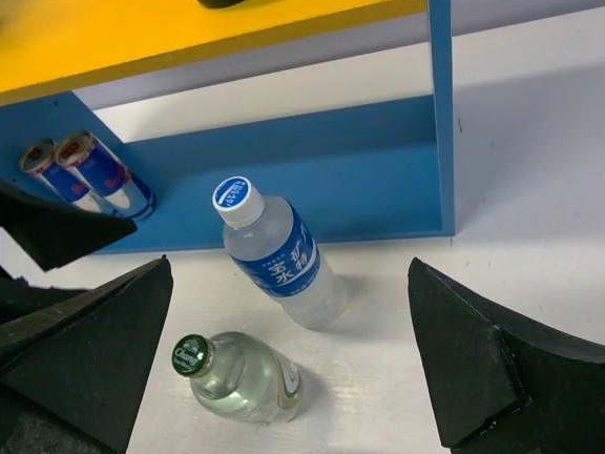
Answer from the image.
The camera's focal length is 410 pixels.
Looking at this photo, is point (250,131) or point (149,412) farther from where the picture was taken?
point (250,131)
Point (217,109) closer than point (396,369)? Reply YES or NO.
NO
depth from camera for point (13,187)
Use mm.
around 293 mm
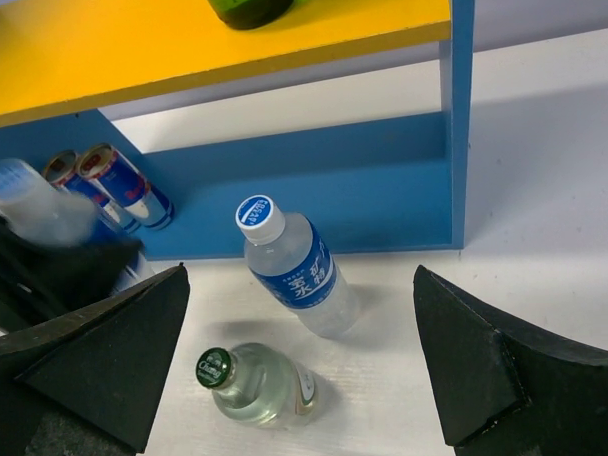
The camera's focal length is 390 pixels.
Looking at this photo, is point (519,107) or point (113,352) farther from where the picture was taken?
point (519,107)
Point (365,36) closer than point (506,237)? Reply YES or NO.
YES
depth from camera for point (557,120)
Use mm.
around 468 mm
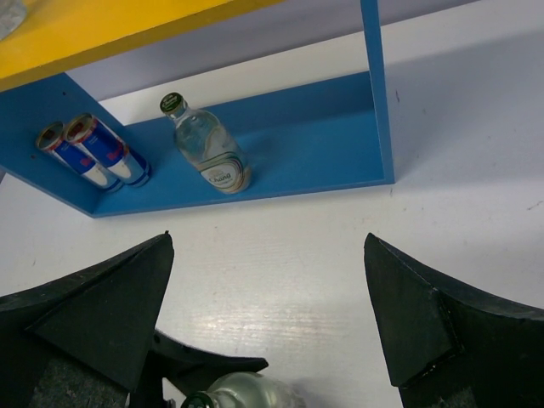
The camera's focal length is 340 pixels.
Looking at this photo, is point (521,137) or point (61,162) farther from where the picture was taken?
point (61,162)
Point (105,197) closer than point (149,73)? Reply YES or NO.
YES
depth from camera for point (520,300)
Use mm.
around 325 mm
